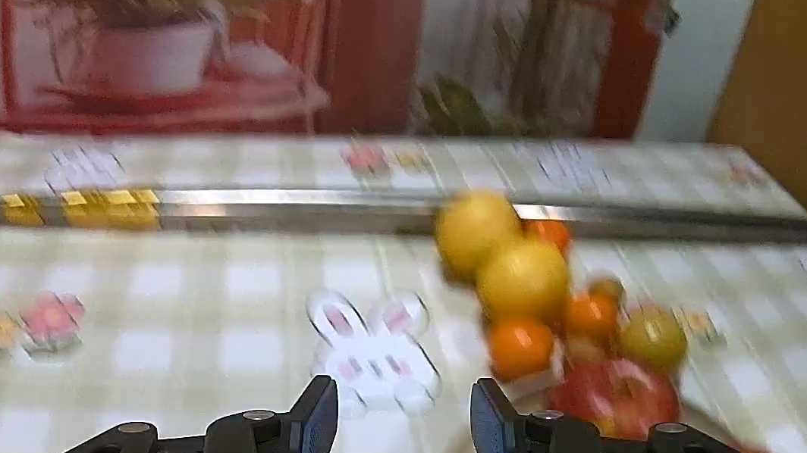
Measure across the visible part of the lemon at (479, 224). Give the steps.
Actual span ≈ 5.6 cm
Endpoints: (441, 256), (508, 200)
Span in the image = √((508 - 441)² + (256 - 200)²) = 87 px
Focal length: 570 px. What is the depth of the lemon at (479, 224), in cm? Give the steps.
Distance from the camera = focal length × actual span / span in the image = 570 × 5.6 / 87 = 36.7 cm
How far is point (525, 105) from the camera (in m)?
0.734
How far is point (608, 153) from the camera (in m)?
0.556
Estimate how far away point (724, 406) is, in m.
0.300
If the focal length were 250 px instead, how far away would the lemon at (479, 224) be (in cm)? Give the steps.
Distance from the camera = focal length × actual span / span in the image = 250 × 5.6 / 87 = 16.1 cm
